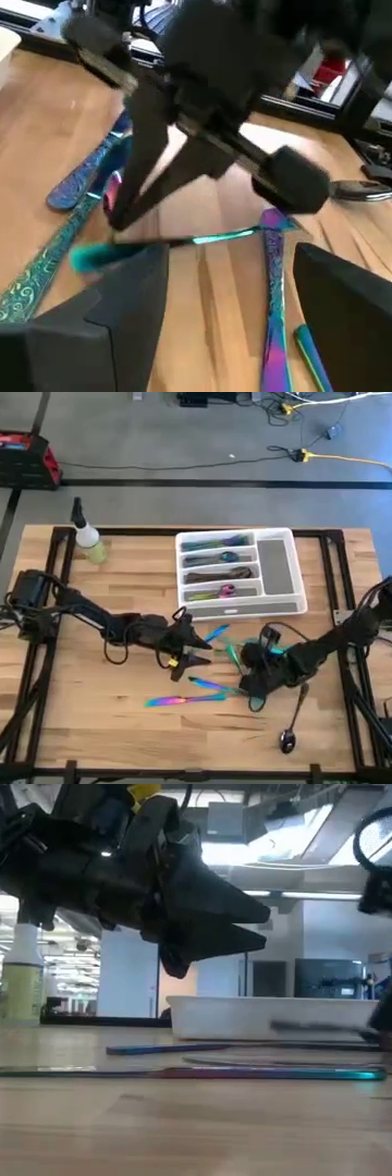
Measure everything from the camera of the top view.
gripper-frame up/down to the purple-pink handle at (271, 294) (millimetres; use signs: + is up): -84
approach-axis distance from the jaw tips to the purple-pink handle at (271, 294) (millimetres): 103
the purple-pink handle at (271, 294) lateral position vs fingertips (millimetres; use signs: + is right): 42
